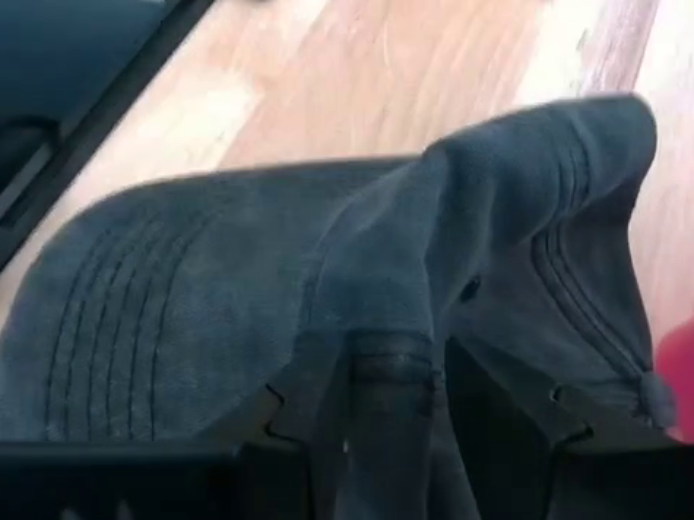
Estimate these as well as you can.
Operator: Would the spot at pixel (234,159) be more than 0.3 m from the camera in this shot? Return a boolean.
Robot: False
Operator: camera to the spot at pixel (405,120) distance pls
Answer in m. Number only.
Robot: 0.183
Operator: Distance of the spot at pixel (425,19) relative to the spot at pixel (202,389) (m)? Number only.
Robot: 0.175
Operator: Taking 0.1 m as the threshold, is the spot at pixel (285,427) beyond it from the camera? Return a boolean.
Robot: False
